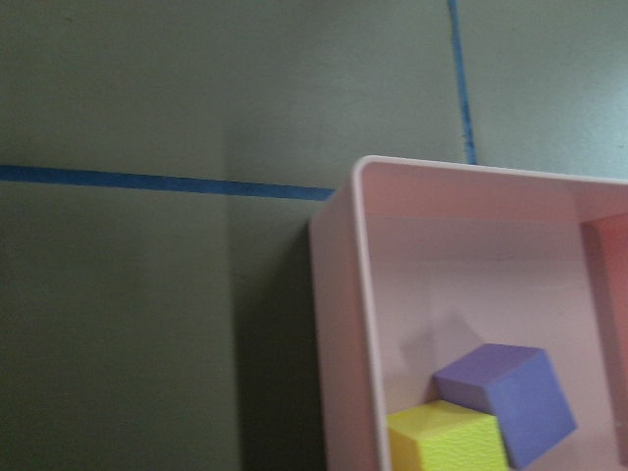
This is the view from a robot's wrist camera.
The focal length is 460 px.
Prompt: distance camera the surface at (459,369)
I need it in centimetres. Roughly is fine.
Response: Roughly 35 cm from the viewpoint.

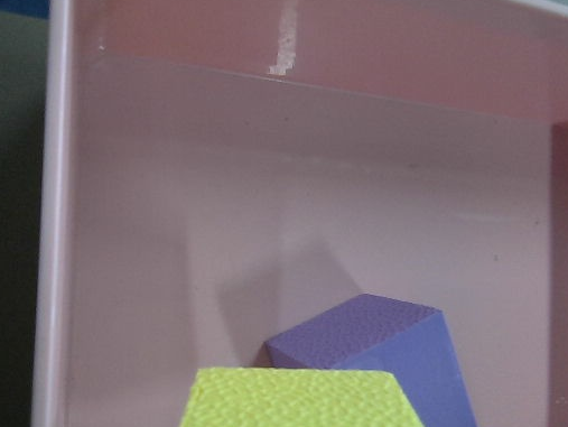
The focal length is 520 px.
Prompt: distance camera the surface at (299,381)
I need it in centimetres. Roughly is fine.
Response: Roughly 11 cm from the viewpoint.

